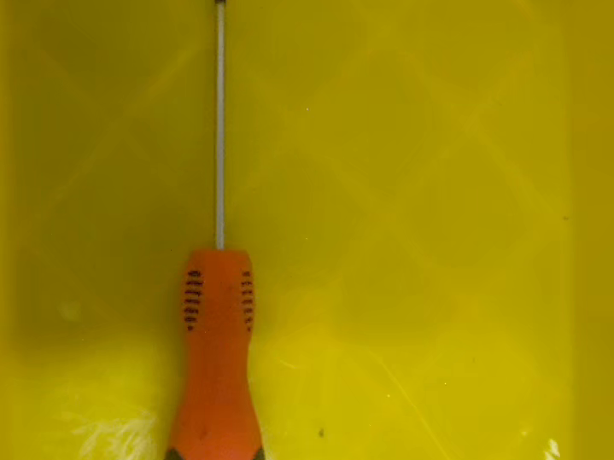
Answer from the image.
1. What's the distance from my viewpoint to the surface at (566,67), in mm? Just the number.
162
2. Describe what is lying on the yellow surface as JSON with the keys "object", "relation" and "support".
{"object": "screwdriver", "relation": "on", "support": "yellow surface"}
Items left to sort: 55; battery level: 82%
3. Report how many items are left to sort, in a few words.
55 items
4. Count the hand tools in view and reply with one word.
One
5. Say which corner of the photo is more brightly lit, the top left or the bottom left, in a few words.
The bottom left
